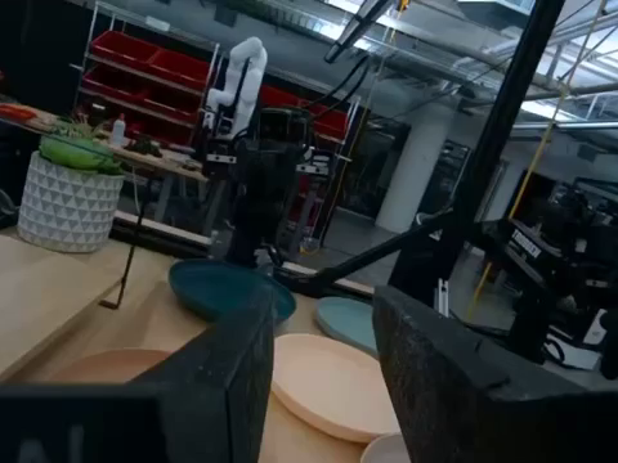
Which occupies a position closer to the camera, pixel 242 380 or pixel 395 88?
pixel 242 380

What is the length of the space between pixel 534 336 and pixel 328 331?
426 mm

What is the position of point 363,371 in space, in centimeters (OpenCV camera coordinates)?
(7.3, 18.9, 56.5)

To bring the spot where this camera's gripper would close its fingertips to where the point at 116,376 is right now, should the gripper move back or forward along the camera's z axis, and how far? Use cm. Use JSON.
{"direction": "forward", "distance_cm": 27.5}

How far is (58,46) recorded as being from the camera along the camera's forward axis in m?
3.276

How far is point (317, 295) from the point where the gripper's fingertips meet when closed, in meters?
0.686

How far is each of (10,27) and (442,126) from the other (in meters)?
4.318

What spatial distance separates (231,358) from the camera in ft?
0.218

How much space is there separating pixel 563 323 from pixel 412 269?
28.2 cm

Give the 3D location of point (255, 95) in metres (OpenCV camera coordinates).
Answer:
(-0.325, -0.816, 2.502)

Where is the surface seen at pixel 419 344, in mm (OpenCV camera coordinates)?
(20, 21, 78)

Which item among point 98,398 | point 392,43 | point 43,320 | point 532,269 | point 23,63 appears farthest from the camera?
point 392,43

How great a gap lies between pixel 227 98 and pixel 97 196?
2.045m

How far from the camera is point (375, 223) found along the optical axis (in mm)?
5062

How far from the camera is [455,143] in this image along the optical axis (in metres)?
4.974

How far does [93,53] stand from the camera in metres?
3.305

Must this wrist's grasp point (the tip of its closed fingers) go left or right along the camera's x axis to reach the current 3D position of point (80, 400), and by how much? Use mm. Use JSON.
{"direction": "left", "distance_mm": 24}

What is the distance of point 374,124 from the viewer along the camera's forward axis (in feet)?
16.078

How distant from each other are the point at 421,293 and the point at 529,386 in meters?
0.803

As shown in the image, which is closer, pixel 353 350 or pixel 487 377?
pixel 487 377

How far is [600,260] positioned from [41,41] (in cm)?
398.5

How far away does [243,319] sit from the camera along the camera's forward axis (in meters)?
0.083

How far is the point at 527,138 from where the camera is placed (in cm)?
462.2

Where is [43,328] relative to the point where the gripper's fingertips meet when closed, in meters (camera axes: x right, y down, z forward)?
(-0.234, 0.063, 0.235)

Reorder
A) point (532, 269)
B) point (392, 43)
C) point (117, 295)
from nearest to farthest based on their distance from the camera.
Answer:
point (117, 295)
point (532, 269)
point (392, 43)

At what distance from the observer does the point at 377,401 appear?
1.659ft
